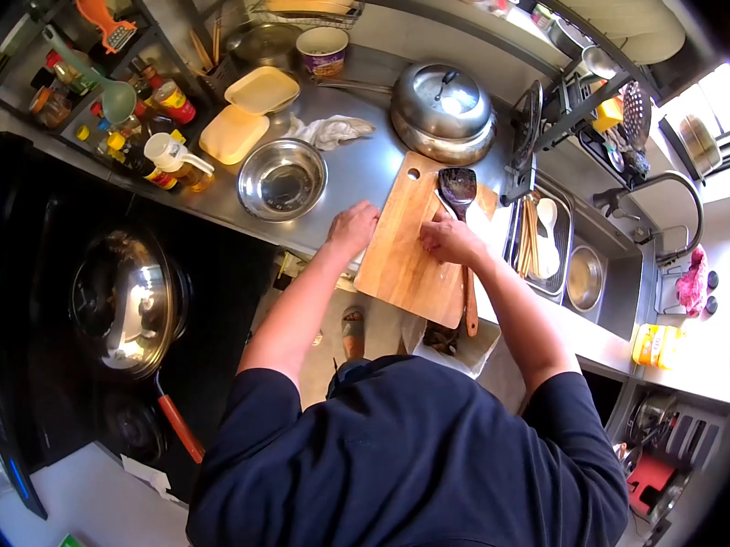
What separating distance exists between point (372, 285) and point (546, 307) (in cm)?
45.9

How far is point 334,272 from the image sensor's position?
1.623 feet

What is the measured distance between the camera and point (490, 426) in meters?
0.249

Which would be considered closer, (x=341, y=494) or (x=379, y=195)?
(x=341, y=494)

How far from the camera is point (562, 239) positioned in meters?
0.671

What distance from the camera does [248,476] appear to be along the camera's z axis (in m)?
0.172

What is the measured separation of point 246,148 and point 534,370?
0.702 m

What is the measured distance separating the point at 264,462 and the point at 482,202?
65.1 centimetres

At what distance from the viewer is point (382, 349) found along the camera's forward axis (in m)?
1.275

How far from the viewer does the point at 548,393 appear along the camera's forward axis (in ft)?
0.893

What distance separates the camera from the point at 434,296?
1.942 feet

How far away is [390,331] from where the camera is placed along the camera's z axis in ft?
4.246

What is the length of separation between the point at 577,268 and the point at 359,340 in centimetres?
102.6

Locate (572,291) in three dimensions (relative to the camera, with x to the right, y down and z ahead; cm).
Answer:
(78.9, 6.6, 84.8)

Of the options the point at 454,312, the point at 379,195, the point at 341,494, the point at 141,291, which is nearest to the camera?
the point at 341,494

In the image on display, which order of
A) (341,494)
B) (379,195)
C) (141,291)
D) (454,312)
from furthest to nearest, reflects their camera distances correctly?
(379,195) > (454,312) > (141,291) > (341,494)

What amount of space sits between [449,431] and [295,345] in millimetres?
238

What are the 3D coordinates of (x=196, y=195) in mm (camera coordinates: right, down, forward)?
(-444, -210, 629)

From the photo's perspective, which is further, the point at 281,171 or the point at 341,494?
the point at 281,171

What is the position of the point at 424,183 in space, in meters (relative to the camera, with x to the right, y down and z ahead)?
(0.139, -0.206, 0.611)

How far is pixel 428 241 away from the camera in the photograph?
0.573m

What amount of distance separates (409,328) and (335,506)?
22.96 inches
